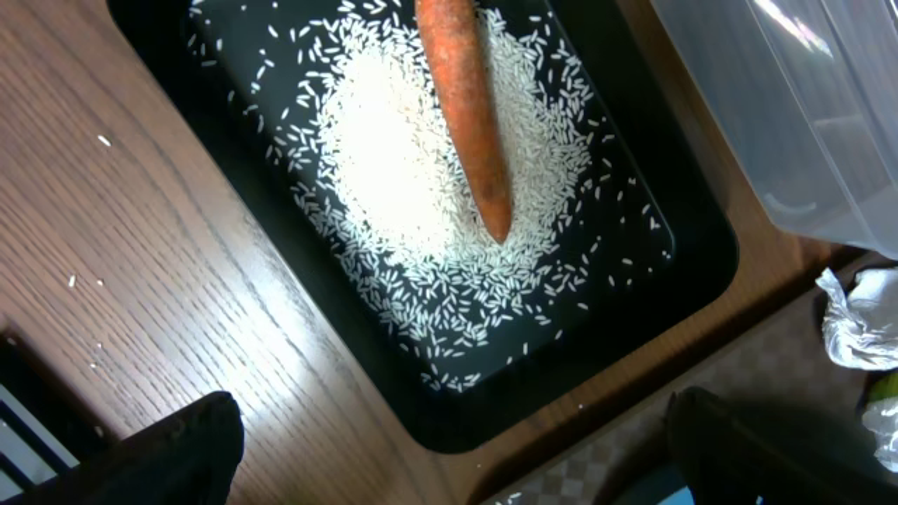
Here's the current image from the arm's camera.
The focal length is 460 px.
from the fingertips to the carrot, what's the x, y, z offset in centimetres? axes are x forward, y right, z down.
(10.9, -0.2, -13.7)
